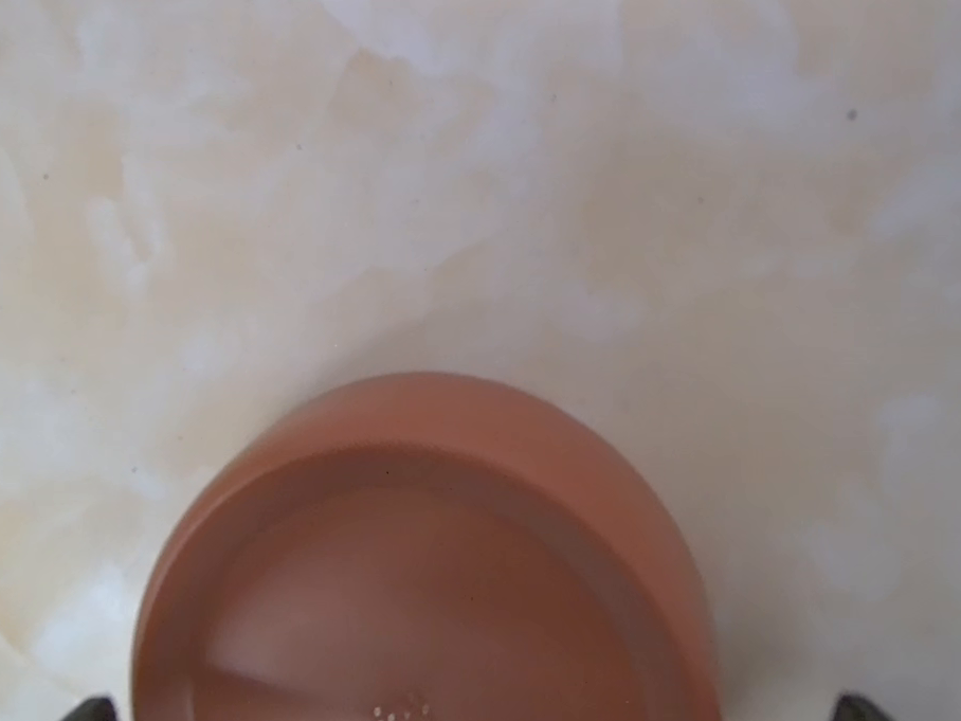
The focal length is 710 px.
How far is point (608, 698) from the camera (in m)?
0.085
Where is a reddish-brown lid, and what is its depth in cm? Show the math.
Pixel: (427, 701)
Edges: (133, 690), (715, 690)
Size in pixels = 715 - 133 = 582 px
Physical size ≈ 7.4 cm
Depth = focal length · physical size / size in pixels = 710 · 7.4 / 582 = 9.0 cm
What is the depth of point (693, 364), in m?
0.099
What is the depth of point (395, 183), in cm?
10.3
